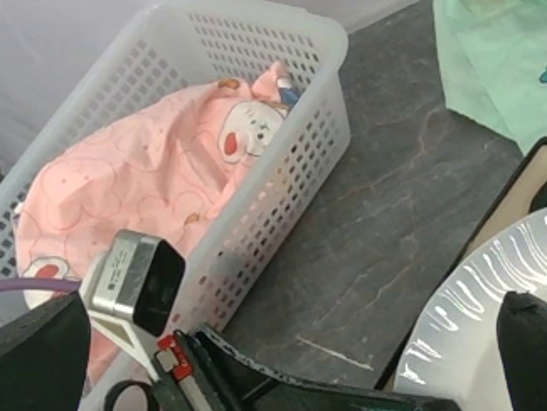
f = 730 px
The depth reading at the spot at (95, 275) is 34.2 cm.
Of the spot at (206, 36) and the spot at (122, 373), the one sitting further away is the spot at (206, 36).
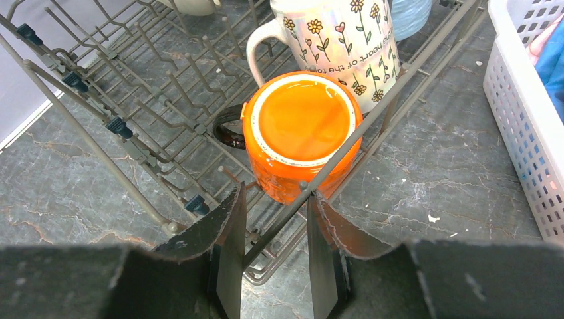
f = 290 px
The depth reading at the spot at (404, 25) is 29.7 cm.
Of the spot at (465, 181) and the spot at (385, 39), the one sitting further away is the spot at (465, 181).
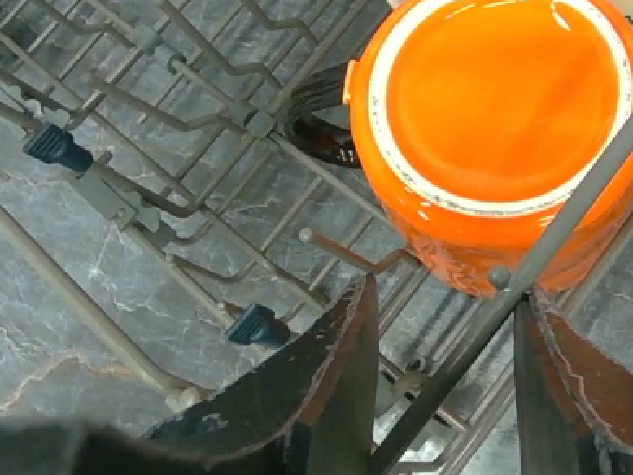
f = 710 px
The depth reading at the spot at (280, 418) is 8.0 cm.
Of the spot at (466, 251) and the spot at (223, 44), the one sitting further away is the spot at (223, 44).
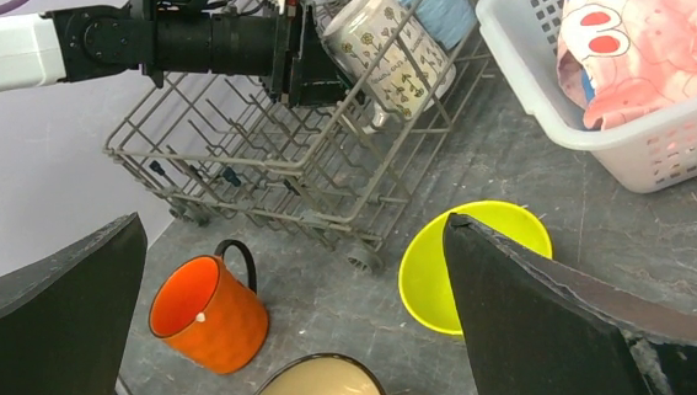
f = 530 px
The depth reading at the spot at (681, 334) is 7.1 cm.
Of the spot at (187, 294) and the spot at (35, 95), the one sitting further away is the spot at (35, 95).
